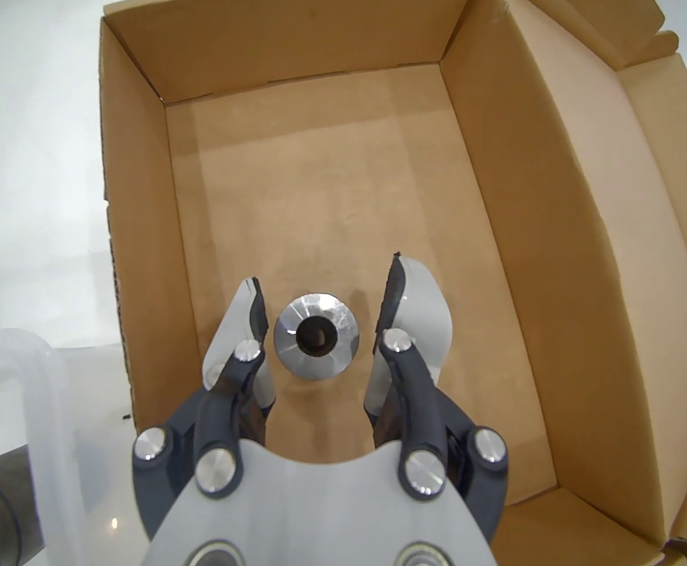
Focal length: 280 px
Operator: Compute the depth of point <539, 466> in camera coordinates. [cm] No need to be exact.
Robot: ~17 cm
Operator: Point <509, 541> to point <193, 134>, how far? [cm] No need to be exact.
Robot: ~31 cm
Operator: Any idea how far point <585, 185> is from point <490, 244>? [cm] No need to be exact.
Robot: ~7 cm
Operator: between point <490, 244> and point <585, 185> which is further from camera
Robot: point <490, 244>
